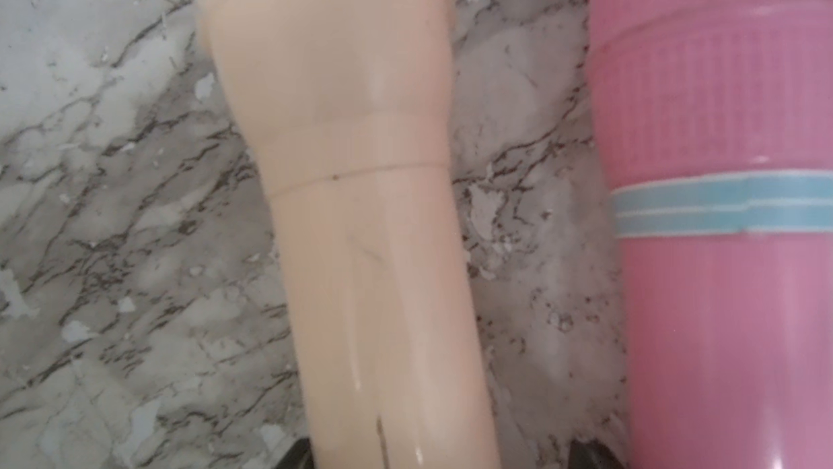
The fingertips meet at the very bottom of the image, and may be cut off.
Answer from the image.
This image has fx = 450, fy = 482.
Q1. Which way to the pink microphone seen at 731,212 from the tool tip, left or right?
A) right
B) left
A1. A

